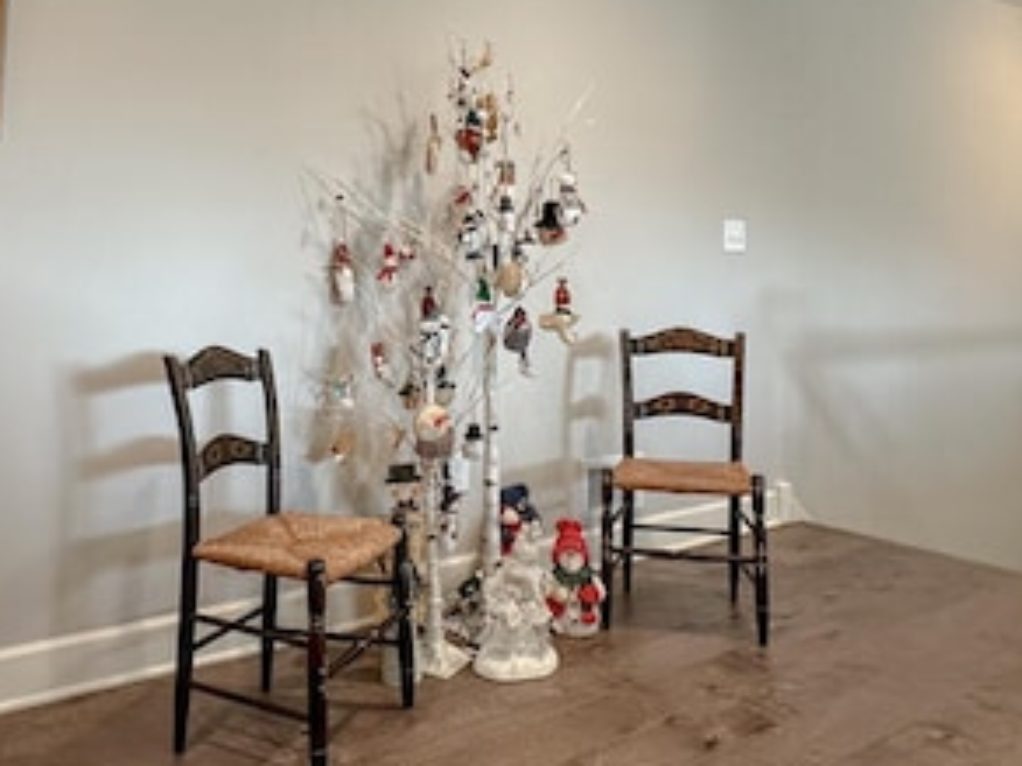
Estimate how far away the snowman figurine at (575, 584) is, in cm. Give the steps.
Edge pixels: (575, 518), (575, 637)
Actual span ≈ 35.1 cm
Span in the image = 637 - 518 = 119 px
Focal length ≈ 890 px
Distance from the camera = focal length × actual span / span in the image = 890 × 35.1 / 119 = 262.5 cm
